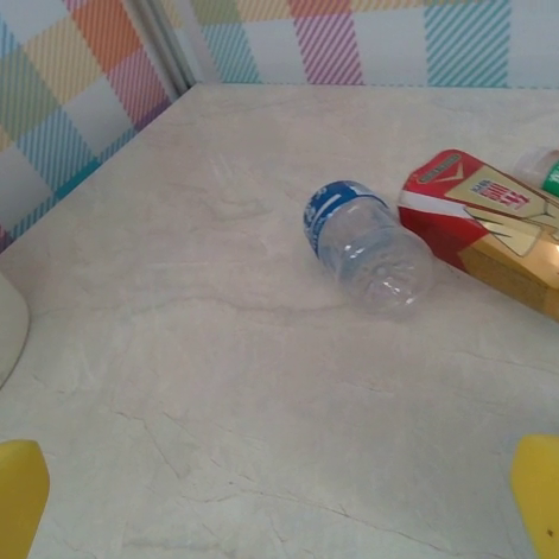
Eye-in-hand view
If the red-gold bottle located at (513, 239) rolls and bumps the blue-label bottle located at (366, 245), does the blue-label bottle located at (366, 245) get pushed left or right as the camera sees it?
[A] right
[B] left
B
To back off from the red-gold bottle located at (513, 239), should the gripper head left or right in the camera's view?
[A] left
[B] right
A
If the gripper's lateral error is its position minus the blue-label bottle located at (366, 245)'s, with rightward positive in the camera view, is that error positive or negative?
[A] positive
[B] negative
B
